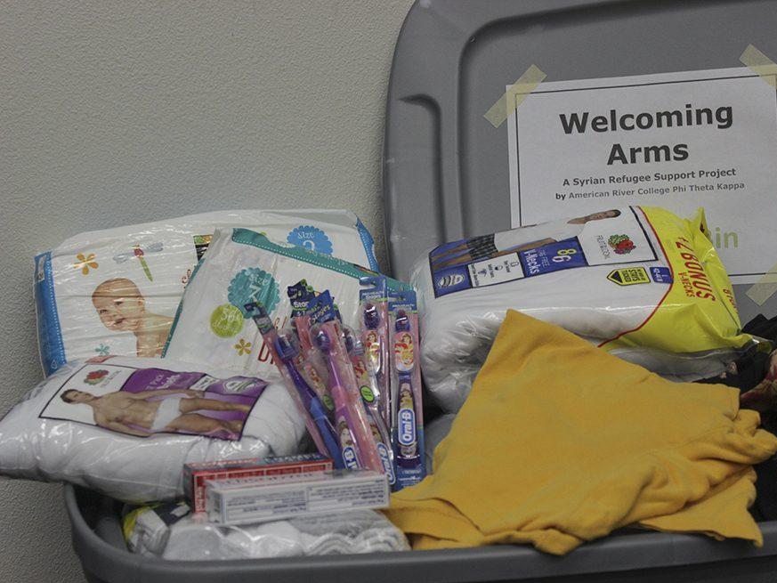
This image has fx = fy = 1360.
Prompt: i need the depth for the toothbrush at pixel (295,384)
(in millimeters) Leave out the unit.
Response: 1142

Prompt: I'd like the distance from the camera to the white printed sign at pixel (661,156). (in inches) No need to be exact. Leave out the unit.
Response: 55

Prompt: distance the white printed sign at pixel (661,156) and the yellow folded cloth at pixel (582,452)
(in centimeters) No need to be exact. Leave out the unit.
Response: 46

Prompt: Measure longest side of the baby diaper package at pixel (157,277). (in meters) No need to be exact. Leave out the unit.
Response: 0.32

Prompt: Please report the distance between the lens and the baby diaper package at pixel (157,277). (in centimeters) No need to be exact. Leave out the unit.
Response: 133

